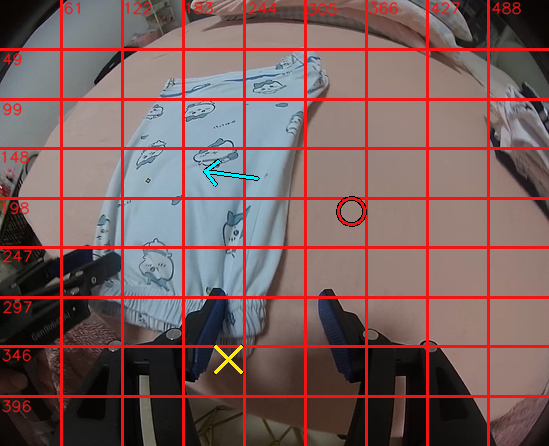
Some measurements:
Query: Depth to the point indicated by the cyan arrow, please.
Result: 16.5 cm
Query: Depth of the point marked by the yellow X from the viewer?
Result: 13.8 cm
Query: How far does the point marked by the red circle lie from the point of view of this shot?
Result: 17.0 cm
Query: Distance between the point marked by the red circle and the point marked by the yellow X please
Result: 15.4 cm
